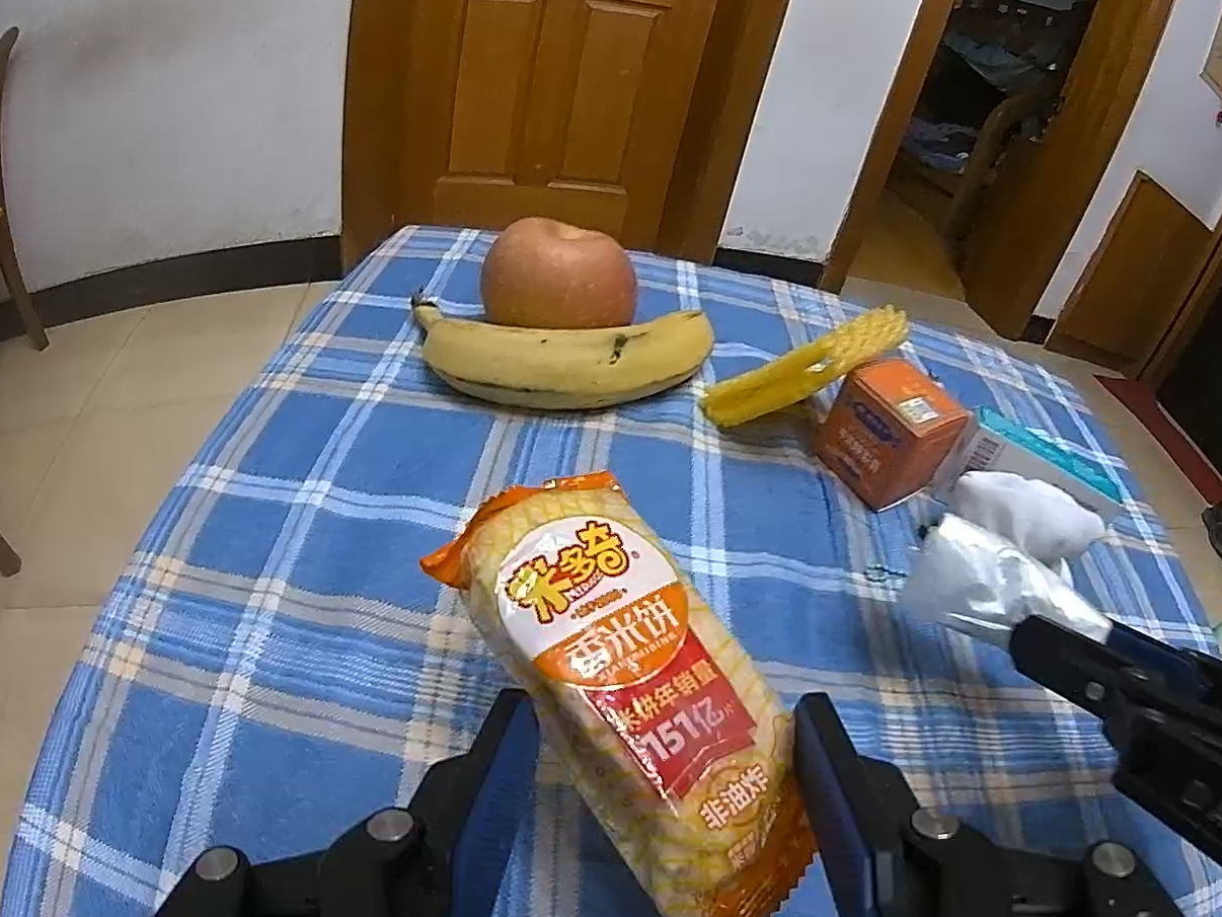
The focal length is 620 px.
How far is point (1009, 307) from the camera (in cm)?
199.4
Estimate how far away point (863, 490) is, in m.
0.267
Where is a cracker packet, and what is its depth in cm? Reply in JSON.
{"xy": [634, 687], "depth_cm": 10.7}
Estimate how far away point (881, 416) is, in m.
0.242
